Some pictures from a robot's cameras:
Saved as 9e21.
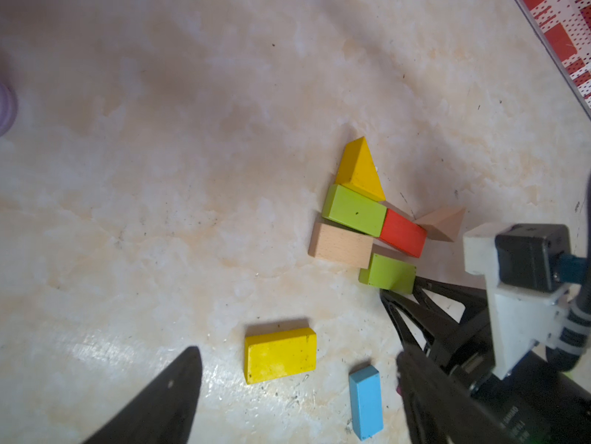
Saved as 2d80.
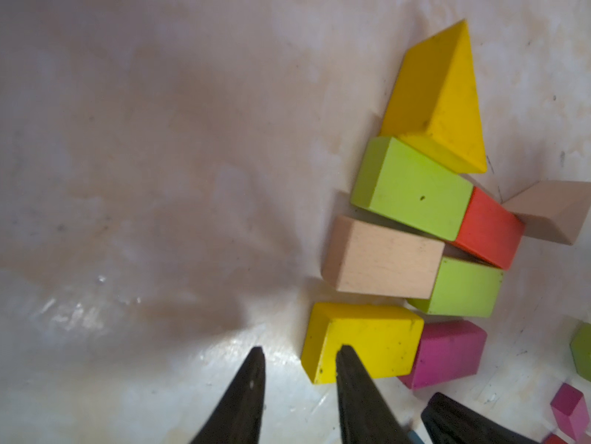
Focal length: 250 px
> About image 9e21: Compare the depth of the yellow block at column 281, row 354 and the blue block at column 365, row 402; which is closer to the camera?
the yellow block
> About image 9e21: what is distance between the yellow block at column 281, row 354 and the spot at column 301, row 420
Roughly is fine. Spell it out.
seventy-seven millimetres
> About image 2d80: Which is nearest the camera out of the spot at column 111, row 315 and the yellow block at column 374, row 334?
the spot at column 111, row 315
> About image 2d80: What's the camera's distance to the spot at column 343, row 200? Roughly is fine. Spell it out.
one hundred sixteen millimetres
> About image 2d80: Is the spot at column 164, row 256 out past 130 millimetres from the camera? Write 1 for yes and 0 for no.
0
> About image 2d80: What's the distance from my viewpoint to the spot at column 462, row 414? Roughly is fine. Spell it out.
one hundred forty-four millimetres
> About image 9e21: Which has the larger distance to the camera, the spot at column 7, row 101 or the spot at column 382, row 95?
the spot at column 382, row 95
